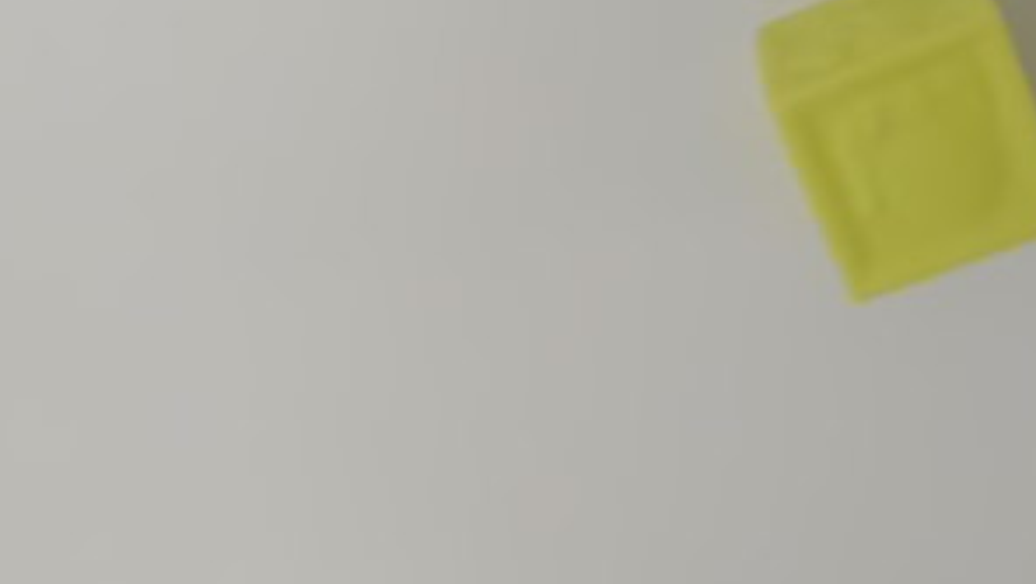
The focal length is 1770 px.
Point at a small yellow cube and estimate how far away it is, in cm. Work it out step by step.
Position in the image: (897, 89)
Opposite edges: (801, 171), (1025, 82)
Span in the image = √((1025 - 801)² + (171 - 82)²) = 241 px
Real span ≈ 5.3 cm
Distance = focal length · real span / span in the image = 1770 · 5.3 / 241 = 38.9 cm
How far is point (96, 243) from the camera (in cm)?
45.7
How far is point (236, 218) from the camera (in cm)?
45.4
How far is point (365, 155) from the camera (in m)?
0.448
